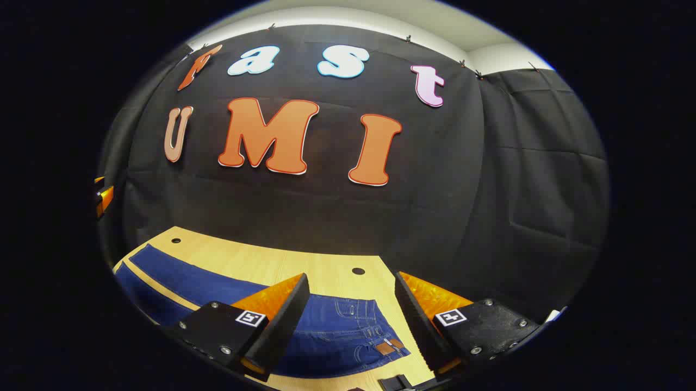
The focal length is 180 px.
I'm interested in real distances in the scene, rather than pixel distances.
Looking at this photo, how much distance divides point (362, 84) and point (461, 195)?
0.60 m

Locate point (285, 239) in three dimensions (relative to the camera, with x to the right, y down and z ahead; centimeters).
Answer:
(-25.6, 18.3, 65.6)

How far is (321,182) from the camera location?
0.59m

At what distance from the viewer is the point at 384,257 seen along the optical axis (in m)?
0.76

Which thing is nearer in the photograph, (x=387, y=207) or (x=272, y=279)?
(x=272, y=279)

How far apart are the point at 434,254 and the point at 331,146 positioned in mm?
652

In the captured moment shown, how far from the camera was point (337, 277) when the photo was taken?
1.898 feet

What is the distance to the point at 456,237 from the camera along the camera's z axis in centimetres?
62.0

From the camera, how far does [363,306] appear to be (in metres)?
0.42

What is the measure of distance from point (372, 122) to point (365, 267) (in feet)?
2.10

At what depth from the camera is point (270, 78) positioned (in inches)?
16.17

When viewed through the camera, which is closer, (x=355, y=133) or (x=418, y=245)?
(x=355, y=133)

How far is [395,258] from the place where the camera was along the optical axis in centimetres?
76.0

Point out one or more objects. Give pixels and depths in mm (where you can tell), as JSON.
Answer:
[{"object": "jeans", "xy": [336, 333]}, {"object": "wooden table", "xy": [283, 265], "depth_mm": 583}]

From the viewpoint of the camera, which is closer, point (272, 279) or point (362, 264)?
point (272, 279)

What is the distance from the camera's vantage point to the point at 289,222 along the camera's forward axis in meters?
0.63

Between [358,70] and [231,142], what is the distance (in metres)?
0.53

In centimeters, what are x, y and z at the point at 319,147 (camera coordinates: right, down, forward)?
(-9.6, -19.3, 54.0)
